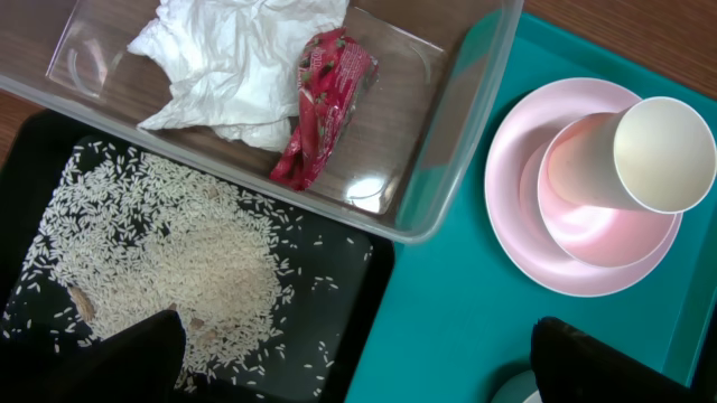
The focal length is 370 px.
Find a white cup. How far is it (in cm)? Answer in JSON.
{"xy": [633, 162], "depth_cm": 26.4}
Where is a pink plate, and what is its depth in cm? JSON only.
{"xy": [571, 99], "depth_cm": 32.3}
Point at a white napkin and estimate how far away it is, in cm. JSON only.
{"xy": [222, 44], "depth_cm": 26.1}
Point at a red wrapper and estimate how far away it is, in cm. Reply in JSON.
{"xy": [337, 66], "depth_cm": 26.1}
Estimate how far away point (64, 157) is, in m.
0.276
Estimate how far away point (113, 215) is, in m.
0.280
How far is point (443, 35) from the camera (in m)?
0.319
